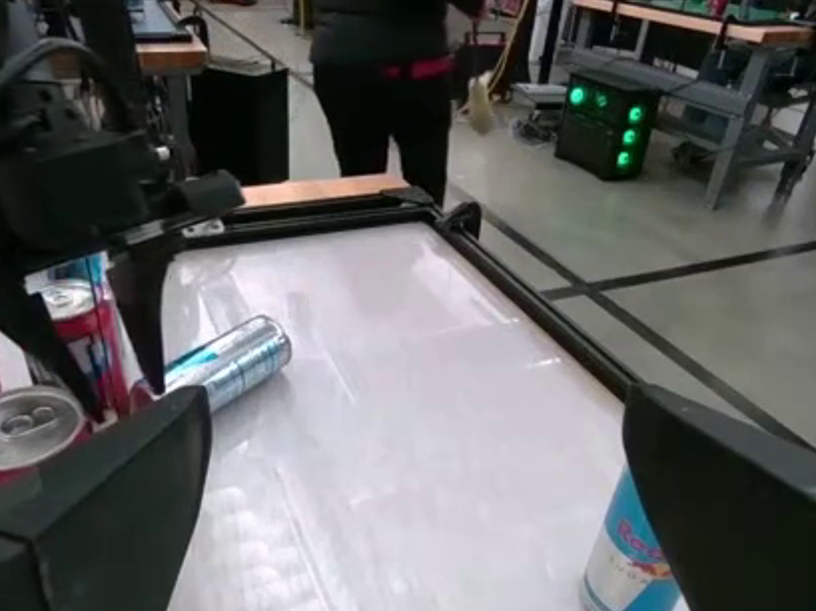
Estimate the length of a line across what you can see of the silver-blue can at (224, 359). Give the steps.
True size ≈ 5.1 cm
Edge pixels: (212, 340), (246, 392)
Size in pixels = sqrt((246 - 212)^2 + (392 - 340)^2) = 62 px
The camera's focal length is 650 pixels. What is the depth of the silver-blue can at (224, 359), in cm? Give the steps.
Distance = focal length * true size / size in pixels = 650 * 5.1 / 62 = 53.5 cm
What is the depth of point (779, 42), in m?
3.023
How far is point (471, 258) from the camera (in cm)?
80.0
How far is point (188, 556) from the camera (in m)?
0.427
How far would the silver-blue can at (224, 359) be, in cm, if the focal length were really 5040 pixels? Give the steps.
Distance = focal length * true size / size in pixels = 5040 * 5.1 / 62 = 414.6 cm
